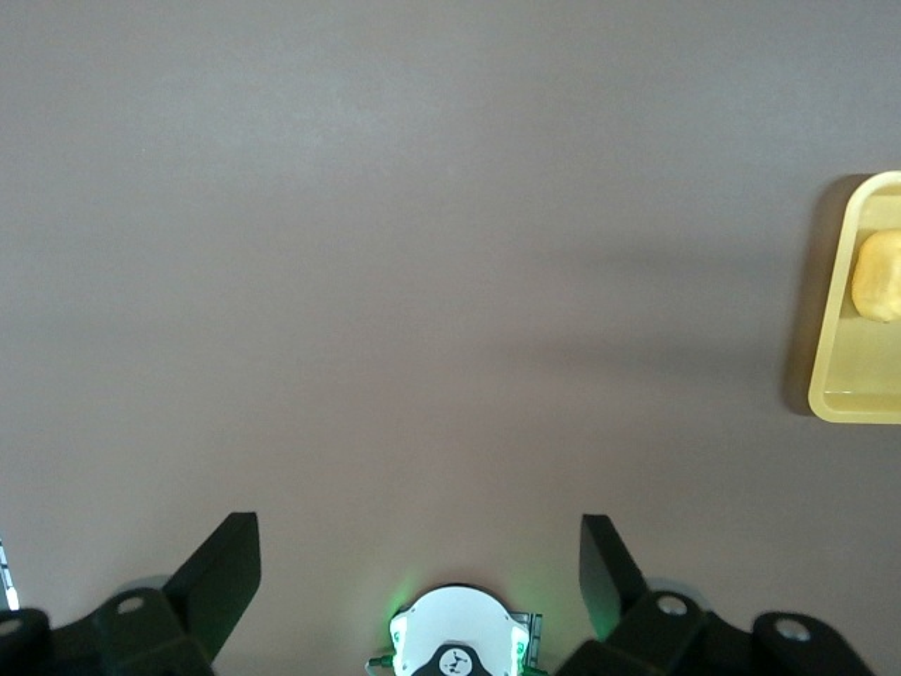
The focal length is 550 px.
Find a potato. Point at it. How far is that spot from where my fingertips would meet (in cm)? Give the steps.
Where the fingertips would meet: at (420, 550), depth ≈ 16.4 cm
Potato: at (879, 275), depth ≈ 52.7 cm
Forward = object depth − fingertip depth = 52.7 − 16.4 = 36.3 cm
Right of the fingertips ≈ 42.4 cm
Down from the fingertips ≈ -12.9 cm
Distance = √(forward² + right² + down²) = √(36.3² + 42.4² + (-12.9)²) = 57.3 cm
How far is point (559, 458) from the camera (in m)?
0.644
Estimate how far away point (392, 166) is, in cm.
56.7
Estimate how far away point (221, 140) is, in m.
0.573
